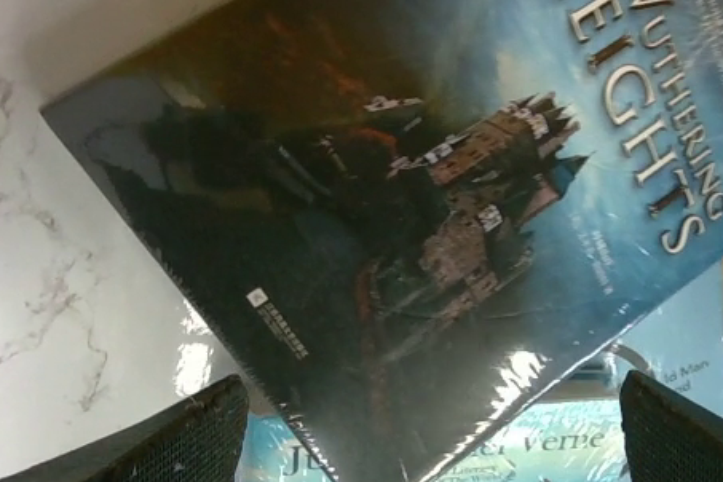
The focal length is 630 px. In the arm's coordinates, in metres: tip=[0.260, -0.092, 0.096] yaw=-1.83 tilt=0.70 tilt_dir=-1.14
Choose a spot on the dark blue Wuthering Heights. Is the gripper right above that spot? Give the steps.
Dark blue Wuthering Heights: pixel (444, 192)
Where the gripper would land: (354, 318)
Gap right in the picture ≈ 0.030 m
Gap up in the picture ≈ 0.033 m
Picture right, in the arm's axes = (cos(yaw), sin(yaw)) = (cos(-1.83), sin(-1.83)) = (-0.256, -0.967)
Picture up, in the arm's axes = (-sin(yaw), cos(yaw)) = (0.967, -0.256)
Move = gap right × picture right + gap up × picture up = 0.030 × (-0.256, -0.967) + 0.033 × (0.967, -0.256) = (0.024, -0.037) m
Target = tip + move = (0.260, -0.092) + (0.024, -0.037) = (0.284, -0.129) m
Distance to move = √(0.024² + (-0.037)²) = 0.044 m
Lined up (within 0.02 m)? 0.044 ≥ 0.02, so no
